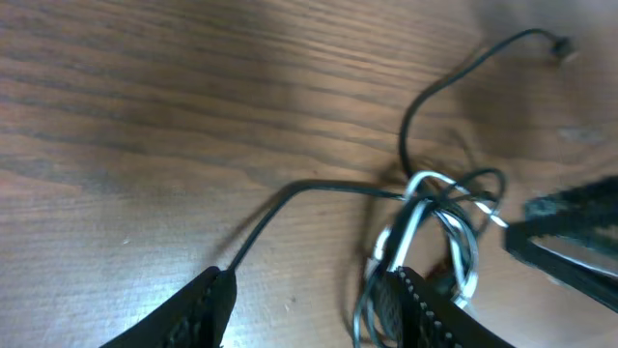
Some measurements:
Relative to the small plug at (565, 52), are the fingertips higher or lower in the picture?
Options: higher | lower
lower
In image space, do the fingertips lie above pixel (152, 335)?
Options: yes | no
yes
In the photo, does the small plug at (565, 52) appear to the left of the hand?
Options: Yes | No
No
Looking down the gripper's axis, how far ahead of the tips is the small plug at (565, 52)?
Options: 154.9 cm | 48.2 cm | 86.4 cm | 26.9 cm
26.9 cm
